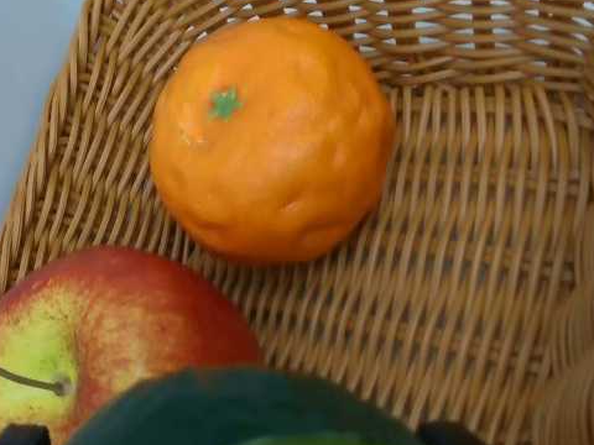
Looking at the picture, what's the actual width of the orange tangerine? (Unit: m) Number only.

0.063

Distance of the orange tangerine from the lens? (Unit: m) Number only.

0.181

